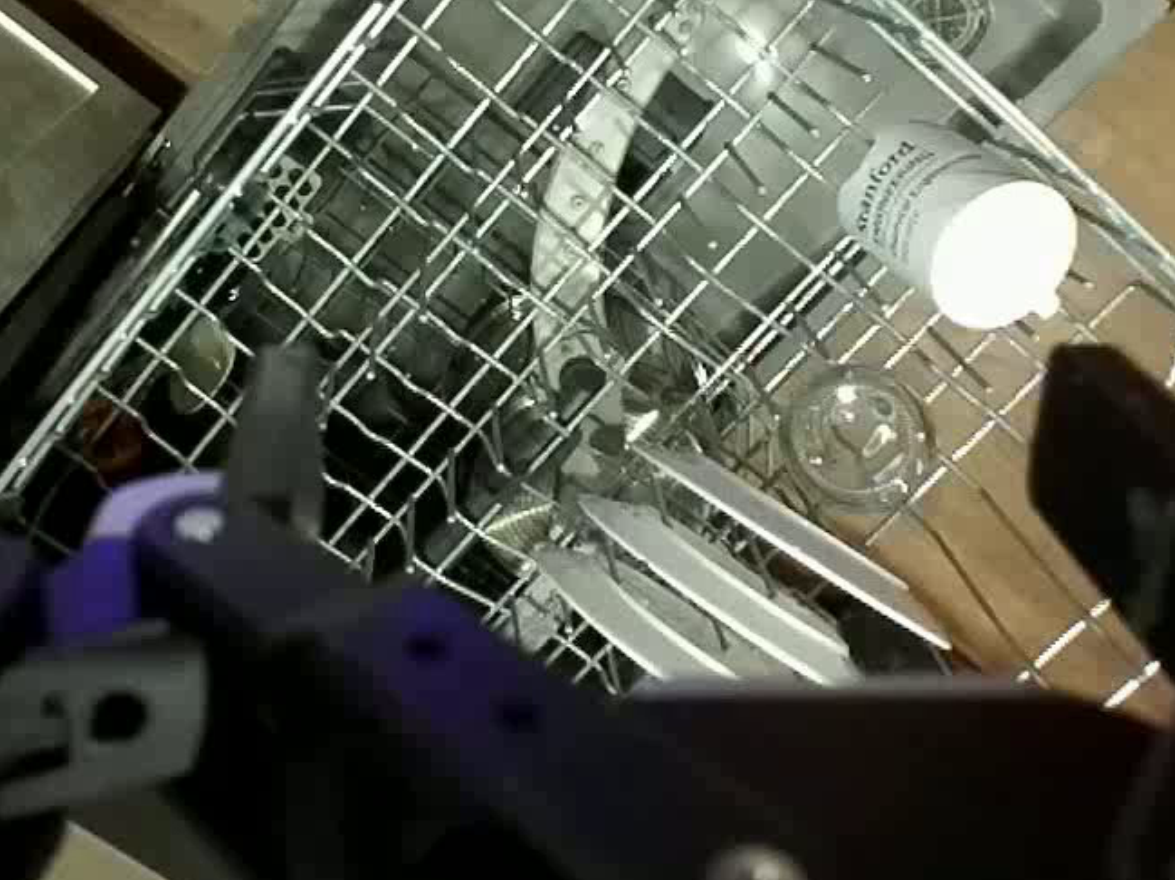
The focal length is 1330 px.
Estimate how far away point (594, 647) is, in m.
0.880
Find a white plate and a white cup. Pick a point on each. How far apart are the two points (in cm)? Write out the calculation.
White plate: at (830, 556), depth ~ 65.7 cm
White cup: at (949, 209), depth ~ 66.5 cm
Difference across the image ~ 18.3 cm
Depth difference = 66.5 - 65.7 = 0.8 cm
Straight-line distance = sqrt(difference across the image**2 + depth difference**2) = sqrt(18.3**2 + 0.8**2) = 18.3 cm
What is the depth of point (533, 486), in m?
0.804
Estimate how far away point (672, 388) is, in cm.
79.3
